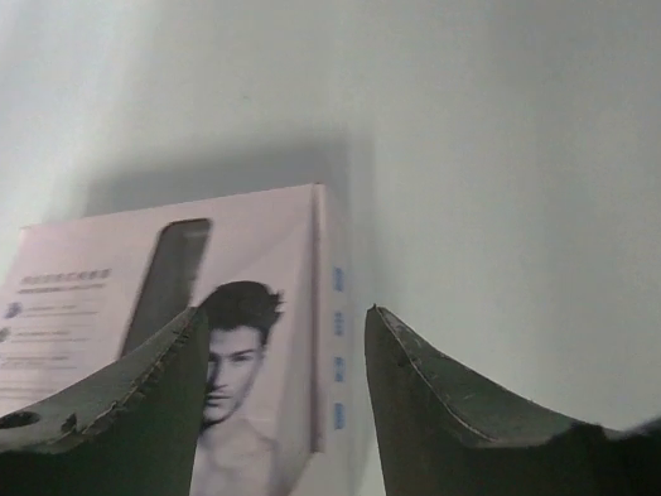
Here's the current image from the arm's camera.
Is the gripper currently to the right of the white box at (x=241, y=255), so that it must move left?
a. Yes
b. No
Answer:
a
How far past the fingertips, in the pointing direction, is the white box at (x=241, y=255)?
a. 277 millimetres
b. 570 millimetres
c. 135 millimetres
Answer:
c
